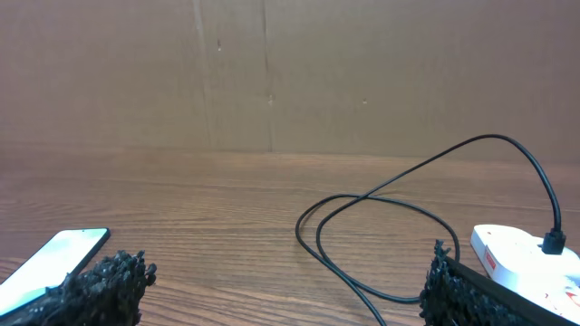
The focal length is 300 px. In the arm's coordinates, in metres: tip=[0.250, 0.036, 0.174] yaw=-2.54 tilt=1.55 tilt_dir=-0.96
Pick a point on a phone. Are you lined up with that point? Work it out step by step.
Phone: at (65, 254)
Going straight down, the gripper lands: below the picture
Offset right in the picture ≈ -0.294 m
Offset up in the picture ≈ 0.211 m
Picture right, in the arm's axes = (cos(yaw), sin(yaw)) = (cos(-2.54), sin(-2.54)) = (-0.824, -0.566)
Picture up, in the arm's axes = (-sin(yaw), cos(yaw)) = (0.566, -0.824)
Move = offset right · picture right + offset up · picture up = -0.294 · (-0.824, -0.566) + 0.211 · (0.566, -0.824) = (0.362, -0.007) m
Goal = tip + move = (0.250, 0.036) + (0.362, -0.007) = (0.612, 0.029) m
Distance to move = √(0.362² + (-0.007)²) = 0.362 m
Lined up (within 0.02 m)? 0.362 ≥ 0.02, so no
